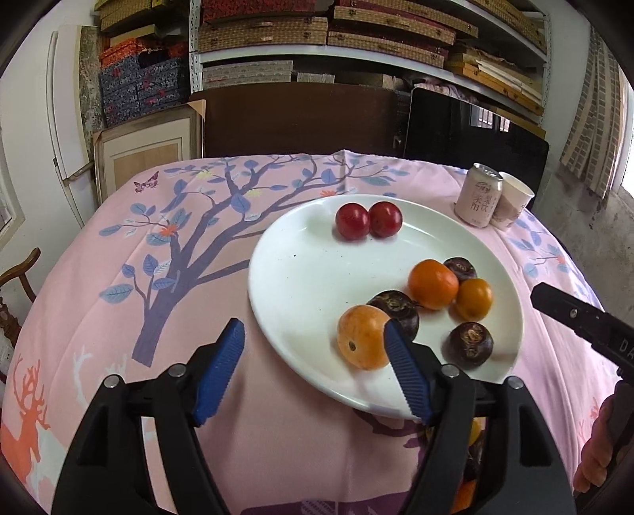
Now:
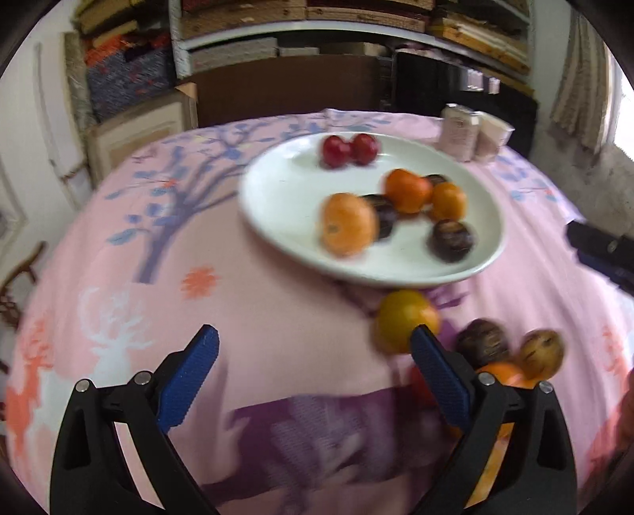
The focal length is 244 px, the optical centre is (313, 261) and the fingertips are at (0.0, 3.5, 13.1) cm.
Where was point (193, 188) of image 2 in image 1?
[195, 244]
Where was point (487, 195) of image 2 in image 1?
[509, 285]
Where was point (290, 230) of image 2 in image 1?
[302, 329]
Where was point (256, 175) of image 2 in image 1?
[265, 246]
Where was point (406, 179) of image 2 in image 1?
[434, 274]
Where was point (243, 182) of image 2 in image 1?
[251, 256]
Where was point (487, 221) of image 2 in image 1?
[507, 315]
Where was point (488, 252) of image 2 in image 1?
[506, 357]
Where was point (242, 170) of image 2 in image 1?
[249, 230]
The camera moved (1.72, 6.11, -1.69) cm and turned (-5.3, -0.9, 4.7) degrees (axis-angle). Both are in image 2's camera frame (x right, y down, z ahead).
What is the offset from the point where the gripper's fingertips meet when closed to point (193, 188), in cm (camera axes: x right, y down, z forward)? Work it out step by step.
Match in image 1: (195, 244)
Lens distortion: too large to triangulate
Depth ≈ 27.2 cm
Right of the camera ≈ -15.1 cm
Down from the camera ≈ -9.2 cm
From the fingertips = (right, down, depth) − fingertips = (-15.1, -9.2, 27.2) − (0.0, 3.5, 13.1) = (-15.1, -12.7, 14.1) cm
Between the fingers? no
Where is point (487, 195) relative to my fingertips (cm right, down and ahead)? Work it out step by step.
Match in image 1: (509, 285)
Lens distortion: too large to triangulate
Depth ≈ 20.5 cm
Right of the camera ≈ 18.5 cm
Down from the camera ≈ -7.0 cm
From the fingertips = (right, down, depth) − fingertips = (18.5, -7.0, 20.5) − (0.0, 3.5, 13.1) = (18.5, -10.5, 7.4) cm
Between the fingers? no
